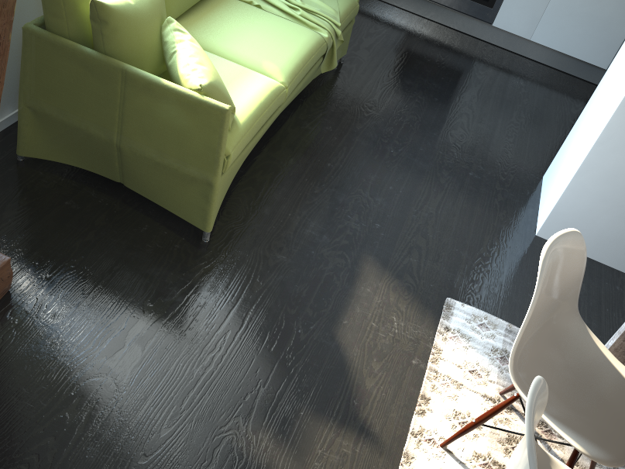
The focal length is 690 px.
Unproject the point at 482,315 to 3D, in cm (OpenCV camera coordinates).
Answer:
(70, 33, 287)

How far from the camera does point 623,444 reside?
6.51 ft

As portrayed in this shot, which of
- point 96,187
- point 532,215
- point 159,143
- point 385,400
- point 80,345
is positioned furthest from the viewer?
point 532,215

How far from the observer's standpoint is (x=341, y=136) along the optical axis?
369 cm

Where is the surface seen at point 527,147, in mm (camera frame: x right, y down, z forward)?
(1290, -520, 4176)

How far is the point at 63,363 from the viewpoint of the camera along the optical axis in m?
2.16

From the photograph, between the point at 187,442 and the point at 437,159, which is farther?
the point at 437,159

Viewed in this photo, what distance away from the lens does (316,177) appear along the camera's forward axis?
3.33 metres

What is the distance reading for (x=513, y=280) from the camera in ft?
10.3

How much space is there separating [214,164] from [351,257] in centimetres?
75

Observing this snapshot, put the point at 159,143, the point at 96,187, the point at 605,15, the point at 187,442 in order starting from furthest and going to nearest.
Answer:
the point at 605,15 > the point at 96,187 > the point at 159,143 > the point at 187,442

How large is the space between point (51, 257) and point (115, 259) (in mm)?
230

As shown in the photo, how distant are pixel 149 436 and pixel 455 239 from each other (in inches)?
69.9

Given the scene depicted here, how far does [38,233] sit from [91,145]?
1.37 feet

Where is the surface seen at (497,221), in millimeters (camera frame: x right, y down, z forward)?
(925, -66, 3474)

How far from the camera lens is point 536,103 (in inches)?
186

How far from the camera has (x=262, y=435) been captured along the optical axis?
7.10 ft

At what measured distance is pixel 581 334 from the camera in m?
2.27

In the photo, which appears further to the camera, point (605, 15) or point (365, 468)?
point (605, 15)

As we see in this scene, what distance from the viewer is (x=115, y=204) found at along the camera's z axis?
2.80 meters

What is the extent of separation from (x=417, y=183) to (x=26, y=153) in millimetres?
1875

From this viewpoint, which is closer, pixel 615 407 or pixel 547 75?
pixel 615 407

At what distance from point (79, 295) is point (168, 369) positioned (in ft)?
1.42
